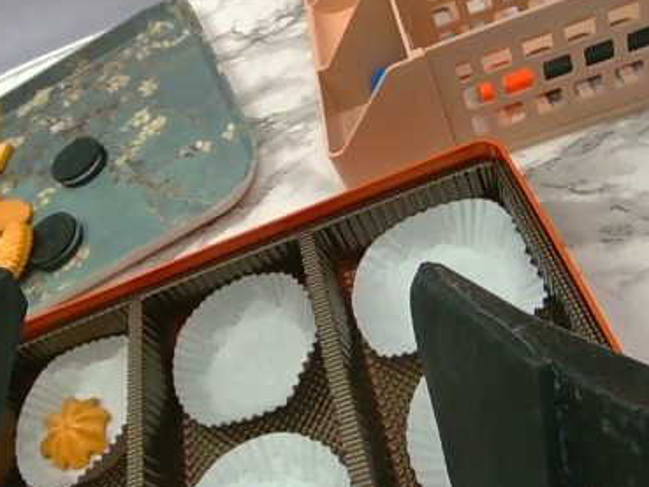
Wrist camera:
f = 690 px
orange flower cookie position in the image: (76,431)
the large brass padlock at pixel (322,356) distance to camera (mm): not visible
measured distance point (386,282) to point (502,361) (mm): 266
